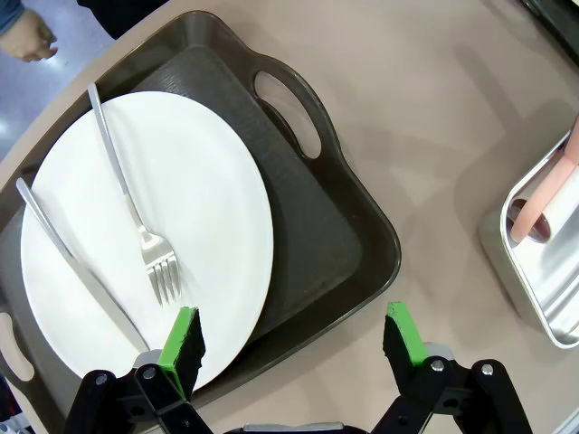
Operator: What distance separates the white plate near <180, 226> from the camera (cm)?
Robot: 23.9 cm
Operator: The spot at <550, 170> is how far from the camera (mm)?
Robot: 177 mm
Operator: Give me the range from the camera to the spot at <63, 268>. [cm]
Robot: 24.7 cm
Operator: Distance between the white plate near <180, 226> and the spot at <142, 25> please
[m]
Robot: 0.232 m
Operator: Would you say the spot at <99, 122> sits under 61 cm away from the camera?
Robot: yes
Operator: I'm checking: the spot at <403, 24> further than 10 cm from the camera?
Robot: yes
